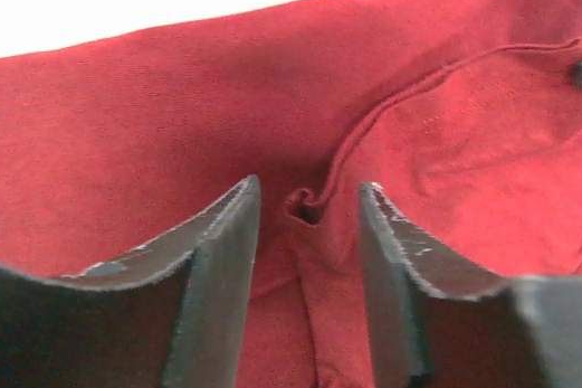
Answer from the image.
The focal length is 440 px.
sideways move needed to align with the cloth at (105, 141)? No need to be exact.
3 in to the left
What's the range from the camera to the cloth at (105, 141)? No need to be exact.
about 6 in
